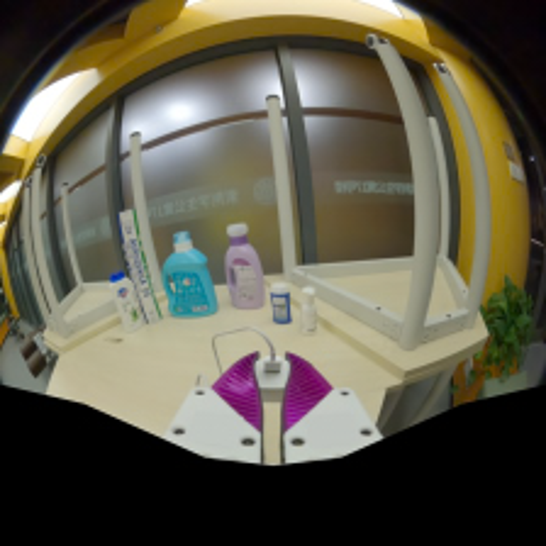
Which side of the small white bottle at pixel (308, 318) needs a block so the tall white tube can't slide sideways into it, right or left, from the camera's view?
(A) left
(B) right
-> (A) left
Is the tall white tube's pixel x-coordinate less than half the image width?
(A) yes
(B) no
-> (A) yes
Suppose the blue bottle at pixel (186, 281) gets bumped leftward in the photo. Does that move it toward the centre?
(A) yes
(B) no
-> (B) no
